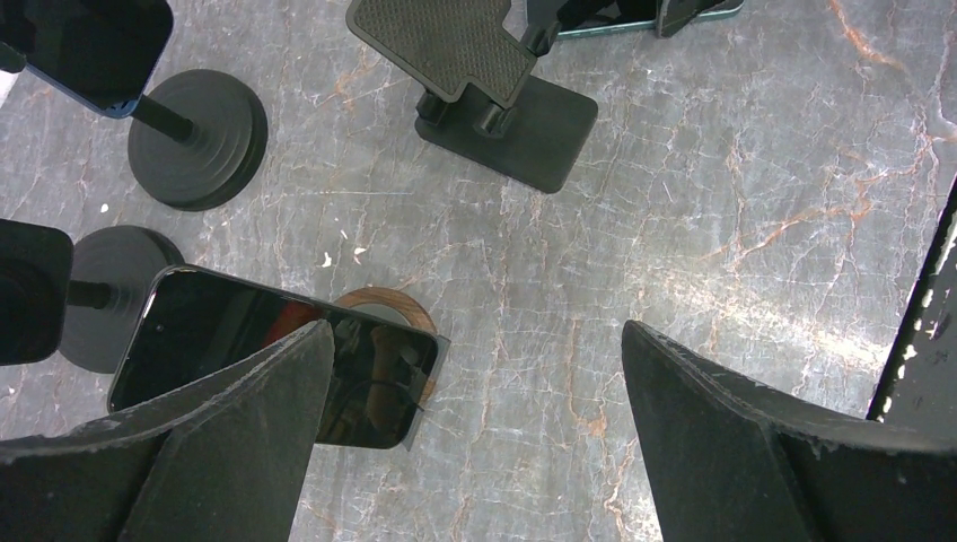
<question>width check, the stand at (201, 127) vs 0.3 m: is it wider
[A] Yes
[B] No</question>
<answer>B</answer>
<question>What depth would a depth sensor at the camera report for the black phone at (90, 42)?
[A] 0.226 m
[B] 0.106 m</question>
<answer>A</answer>
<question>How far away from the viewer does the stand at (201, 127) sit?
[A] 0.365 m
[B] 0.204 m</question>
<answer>A</answer>
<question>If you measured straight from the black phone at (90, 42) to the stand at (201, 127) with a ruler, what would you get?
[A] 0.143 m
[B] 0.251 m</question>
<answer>A</answer>
